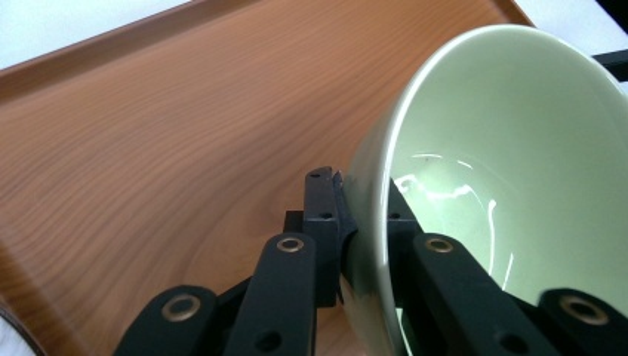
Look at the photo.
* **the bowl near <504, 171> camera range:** 17 cm.
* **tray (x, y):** <184, 126>
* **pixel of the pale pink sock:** No pale pink sock visible.
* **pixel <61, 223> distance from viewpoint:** 13 cm.
